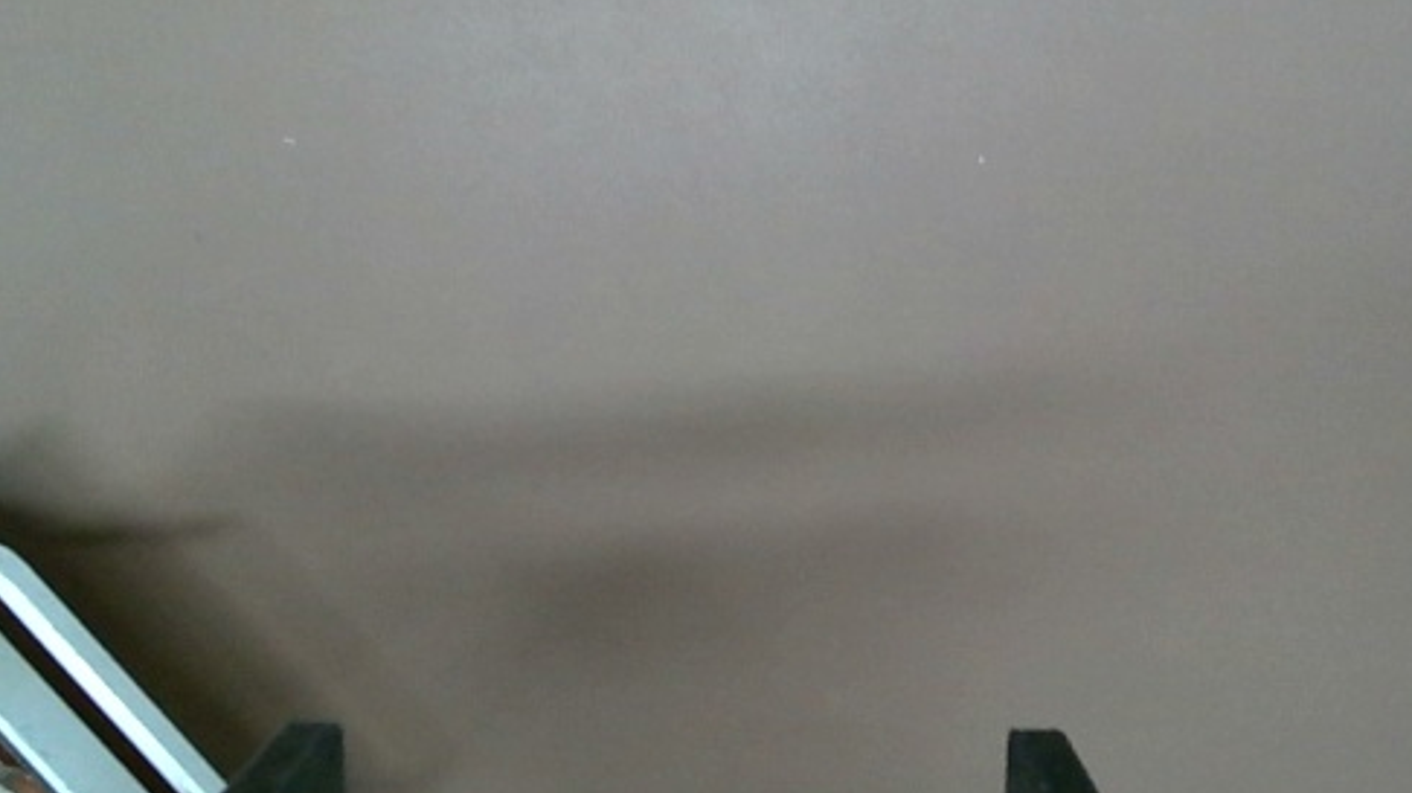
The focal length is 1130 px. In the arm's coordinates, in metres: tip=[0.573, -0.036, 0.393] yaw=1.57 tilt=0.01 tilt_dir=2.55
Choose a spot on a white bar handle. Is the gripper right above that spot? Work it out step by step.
White bar handle: pixel (59, 695)
Spot straight below the gripper: (716, 307)
Gap right in the picture ~ -0.255 m
Gap up in the picture ~ -0.129 m
Picture right, in the arm's axes = (cos(yaw), sin(yaw)) = (cos(1.57), sin(1.57)) = (0.001, 1.000)
Picture up, in the arm's axes = (-sin(yaw), cos(yaw)) = (-1.000, 0.001)
Move = gap right * picture right + gap up * picture up = -0.255 * (0.001, 1.000) + (-0.129) * (-1.000, 0.001) = (0.129, -0.255) m
New position = tip + move = (0.573, -0.036) + (0.129, -0.255) = (0.702, -0.291) m
Distance to move = sqrt(0.129**2 + (-0.255)**2) = 0.286 m
Lined up (within 0.02 m)? 0.286 >= 0.02, so no
